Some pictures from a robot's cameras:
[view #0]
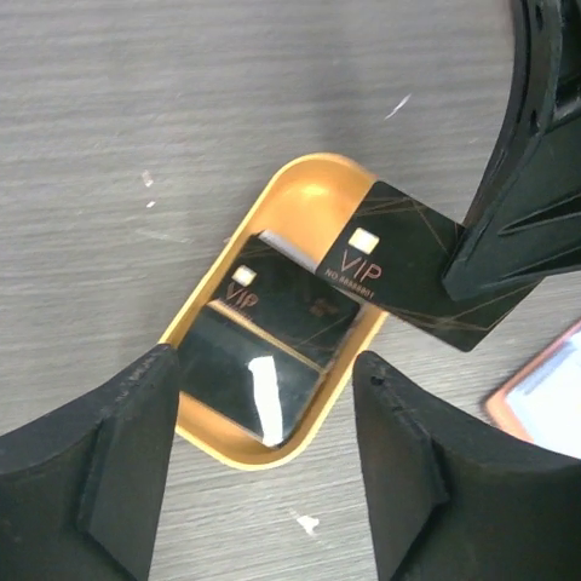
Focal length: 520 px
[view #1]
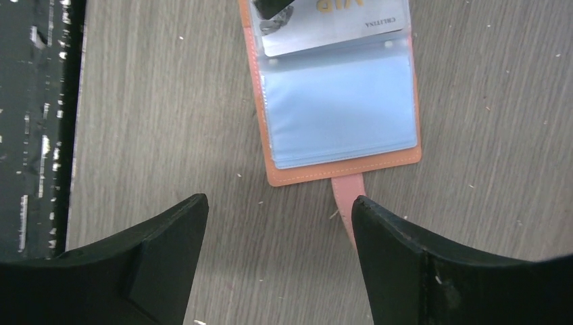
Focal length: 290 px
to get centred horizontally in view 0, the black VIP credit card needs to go left.
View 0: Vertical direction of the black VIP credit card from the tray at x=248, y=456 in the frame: up
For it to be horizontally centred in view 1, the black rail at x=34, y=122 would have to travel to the right.
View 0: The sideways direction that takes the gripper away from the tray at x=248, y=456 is right.
